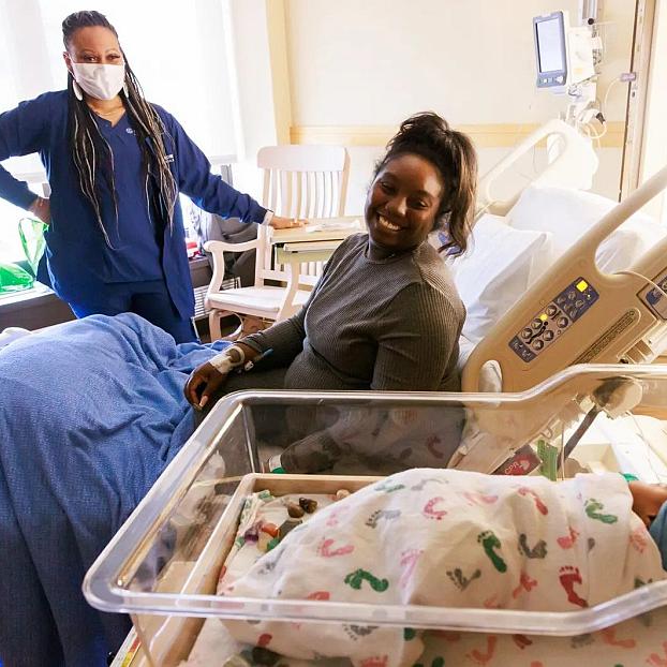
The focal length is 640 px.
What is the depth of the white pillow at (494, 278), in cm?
183.5
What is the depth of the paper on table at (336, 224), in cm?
229.3
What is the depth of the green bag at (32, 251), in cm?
291.0
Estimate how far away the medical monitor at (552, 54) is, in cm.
258.6
